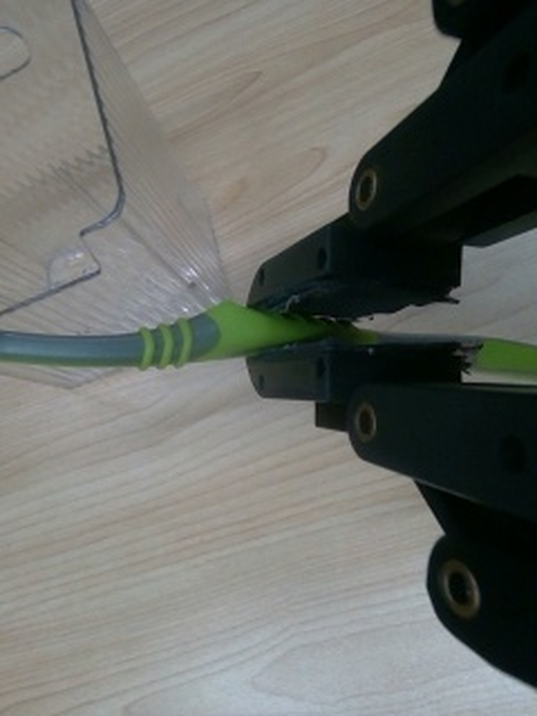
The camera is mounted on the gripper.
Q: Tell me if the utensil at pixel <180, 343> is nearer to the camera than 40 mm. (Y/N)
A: N.
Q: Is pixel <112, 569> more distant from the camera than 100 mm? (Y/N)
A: Y.
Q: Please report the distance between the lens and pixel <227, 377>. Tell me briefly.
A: 229 mm from the camera.
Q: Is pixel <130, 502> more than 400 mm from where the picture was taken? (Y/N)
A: N.
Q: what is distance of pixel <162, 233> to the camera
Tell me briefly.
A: 157 mm.
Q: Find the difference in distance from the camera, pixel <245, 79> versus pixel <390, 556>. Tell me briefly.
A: Just about 83 mm.
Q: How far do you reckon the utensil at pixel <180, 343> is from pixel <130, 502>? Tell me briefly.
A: About 160 mm apart.
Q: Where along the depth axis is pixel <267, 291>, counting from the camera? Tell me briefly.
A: 97 mm.
